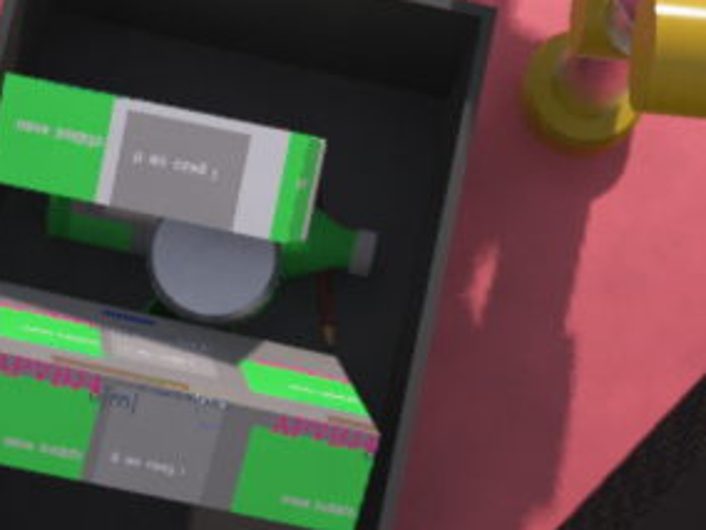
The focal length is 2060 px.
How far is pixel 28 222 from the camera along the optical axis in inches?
55.37

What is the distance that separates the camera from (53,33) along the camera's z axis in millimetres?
1439

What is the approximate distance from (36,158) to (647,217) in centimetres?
45.9

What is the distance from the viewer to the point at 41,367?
1122 mm

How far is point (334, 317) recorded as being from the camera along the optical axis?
1.403 meters

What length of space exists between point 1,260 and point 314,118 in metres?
0.238

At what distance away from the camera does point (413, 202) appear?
1434 millimetres

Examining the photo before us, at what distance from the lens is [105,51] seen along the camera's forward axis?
144.0cm

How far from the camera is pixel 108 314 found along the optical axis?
1265 millimetres

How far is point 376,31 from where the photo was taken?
1352mm

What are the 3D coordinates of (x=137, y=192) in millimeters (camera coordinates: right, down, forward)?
(-126, -42, 1208)

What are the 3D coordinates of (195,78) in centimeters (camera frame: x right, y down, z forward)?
(-11.0, -13.0, 144.1)

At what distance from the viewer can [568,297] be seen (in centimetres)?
143.1

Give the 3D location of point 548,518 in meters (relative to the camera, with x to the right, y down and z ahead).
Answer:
(0.132, 0.172, 1.394)
